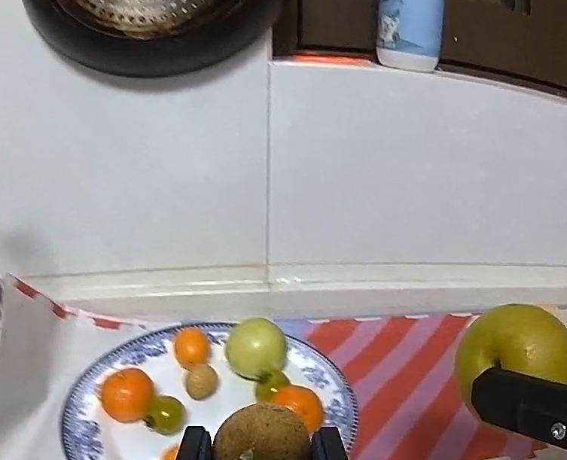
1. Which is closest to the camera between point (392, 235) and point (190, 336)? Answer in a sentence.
Between point (190, 336) and point (392, 235), the nearer to the camera turns out to be point (190, 336).
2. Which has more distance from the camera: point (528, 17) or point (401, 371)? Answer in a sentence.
Comparing point (528, 17) and point (401, 371), the more distant object is point (528, 17).
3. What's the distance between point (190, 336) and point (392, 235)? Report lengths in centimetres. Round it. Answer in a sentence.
The vector from point (190, 336) to point (392, 235) has a length of 21 cm.
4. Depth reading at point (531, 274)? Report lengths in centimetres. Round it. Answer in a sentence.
The picture puts point (531, 274) at a depth of 47 cm.
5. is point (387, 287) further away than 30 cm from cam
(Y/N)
Y
